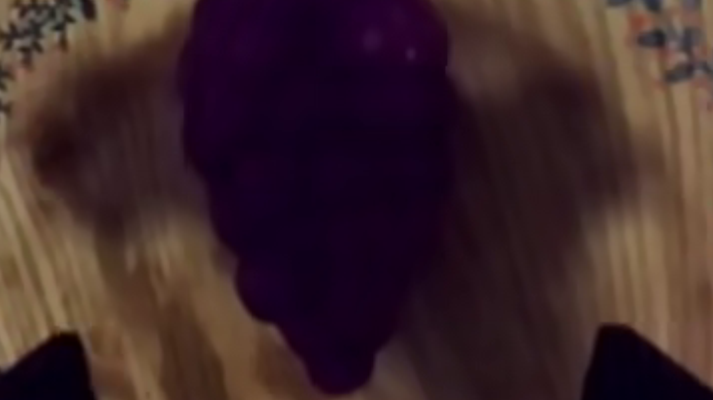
Calculate the distance from the board near (638, 211) to the grapes near (322, 111). Answer in a sentence.
Answer:
Taking depth into account, the board near (638, 211) and the grapes near (322, 111) are 9.3cm apart.
Distance to the board near (638, 211) exceeds distance to the grapes near (322, 111) by how much? Answer in a sentence.
Answer:
The depth gap between the grapes near (322, 111) and the farther board near (638, 211) is 3.8cm.
how far the point at (38, 139) from the point at (584, 303)
Answer in a sentence.
Answer:
In the real scene, the point at (38, 139) and the point at (584, 303) are separated by 16.7cm, point to point.
So how far away from us is the point at (38, 139) in this picture? Answer in a sentence.
Answer:
The camera is separated from the point at (38, 139) by 22.1cm.
Measure how much further back the point at (584, 303) is relative to the point at (420, 53). Answer in a sentence.
Answer:
The distance from the camera to the point at (584, 303) exceeds that to the point at (420, 53) by 5.0cm.
Find the depth of the point at (428, 49). Answer in a sentence.
Answer:
The camera depth at the point at (428, 49) is 16.2cm.
Along the optical axis, what's the offset from the point at (690, 255) to the point at (104, 281)? Answer in a sentence.
Answer:
The point at (104, 281) sits deeper in the scene than the point at (690, 255), by 3.7cm.
Estimate the true distance between the point at (140, 33) and the point at (690, 255). Answer in a sentence.
Answer:
The distance from the point at (140, 33) to the point at (690, 255) is 16.3cm.
